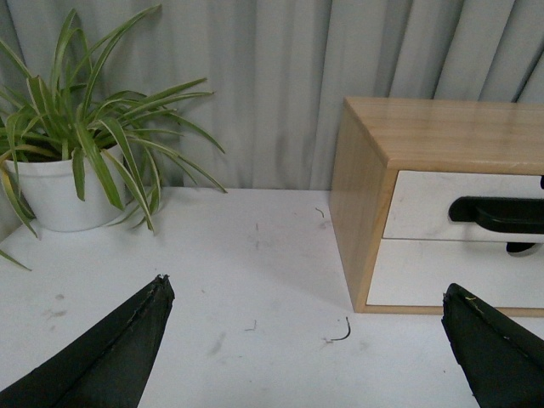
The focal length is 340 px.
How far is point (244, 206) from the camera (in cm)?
64.2
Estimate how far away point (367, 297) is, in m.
0.408
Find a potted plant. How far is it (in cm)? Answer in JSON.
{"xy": [61, 122], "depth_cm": 48.6}
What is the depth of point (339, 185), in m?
0.535
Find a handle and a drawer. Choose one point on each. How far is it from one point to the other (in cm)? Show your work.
Handle: at (499, 214), depth ≈ 32.4 cm
Drawer: at (423, 195), depth ≈ 33.4 cm
Gap across the image ≈ 7.2 cm
Depth gap = 33.4 - 32.4 = 1.0 cm
Straight-line distance = √(gap across the image² + depth gap²) = √(7.2² + 1.0²) = 7.3 cm
